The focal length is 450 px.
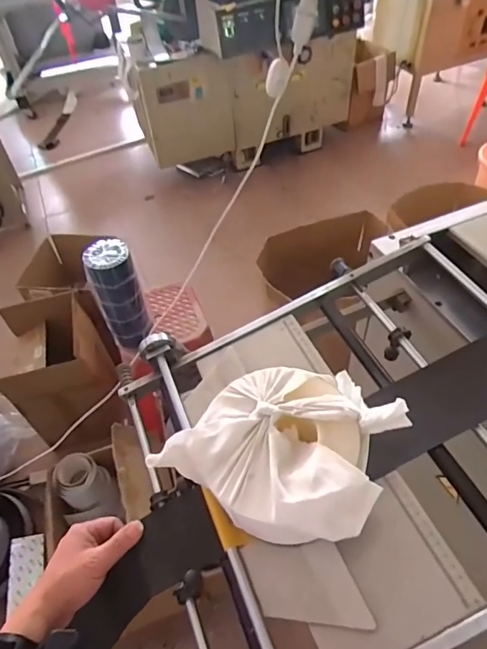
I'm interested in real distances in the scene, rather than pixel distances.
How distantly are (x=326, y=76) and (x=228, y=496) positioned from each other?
2394 mm

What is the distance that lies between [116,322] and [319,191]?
176.7cm

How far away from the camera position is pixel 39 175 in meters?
2.43

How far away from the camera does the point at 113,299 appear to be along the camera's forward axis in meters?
1.11

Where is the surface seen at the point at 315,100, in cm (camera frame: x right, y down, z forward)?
(37.3, -115.7, 234.4)

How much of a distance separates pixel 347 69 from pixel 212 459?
2.51 m

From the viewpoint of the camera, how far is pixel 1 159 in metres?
2.06

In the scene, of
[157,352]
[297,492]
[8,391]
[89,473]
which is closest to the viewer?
[297,492]

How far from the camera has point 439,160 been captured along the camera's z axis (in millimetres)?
2549

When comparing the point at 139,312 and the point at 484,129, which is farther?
the point at 484,129

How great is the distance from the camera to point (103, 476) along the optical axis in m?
1.20

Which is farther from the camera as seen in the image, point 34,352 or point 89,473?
point 34,352

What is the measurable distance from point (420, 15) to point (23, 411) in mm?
2621

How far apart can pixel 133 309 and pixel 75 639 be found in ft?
2.66

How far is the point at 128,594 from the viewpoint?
47.3cm

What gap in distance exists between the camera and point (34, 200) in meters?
2.29

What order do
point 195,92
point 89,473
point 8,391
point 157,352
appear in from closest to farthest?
1. point 157,352
2. point 89,473
3. point 8,391
4. point 195,92

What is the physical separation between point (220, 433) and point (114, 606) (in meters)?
0.22

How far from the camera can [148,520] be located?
1.656 feet

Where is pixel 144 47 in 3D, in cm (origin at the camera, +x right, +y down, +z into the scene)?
(-44.4, -124.2, 201.5)

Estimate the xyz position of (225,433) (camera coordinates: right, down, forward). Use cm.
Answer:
(-1.8, 10.4, 43.0)

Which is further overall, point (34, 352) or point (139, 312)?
point (34, 352)

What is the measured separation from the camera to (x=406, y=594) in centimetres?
45.8
